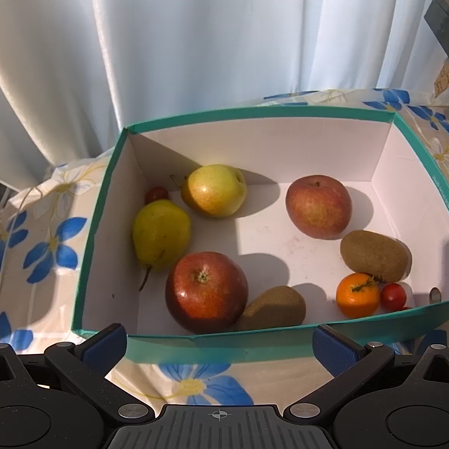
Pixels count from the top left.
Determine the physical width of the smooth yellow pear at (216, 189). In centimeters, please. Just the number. 6.3
